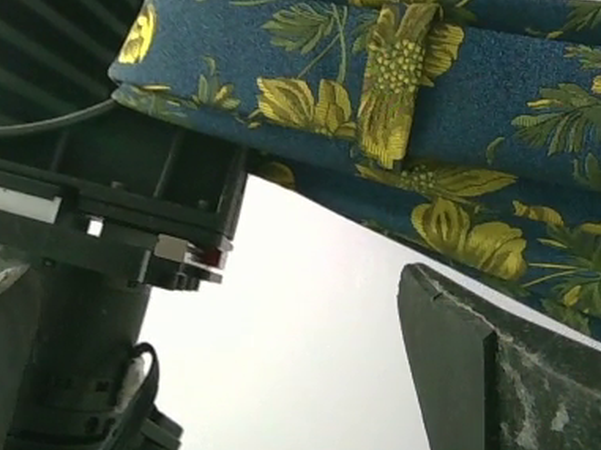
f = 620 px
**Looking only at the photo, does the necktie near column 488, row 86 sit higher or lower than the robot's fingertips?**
higher

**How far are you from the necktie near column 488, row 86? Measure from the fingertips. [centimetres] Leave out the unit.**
9.2

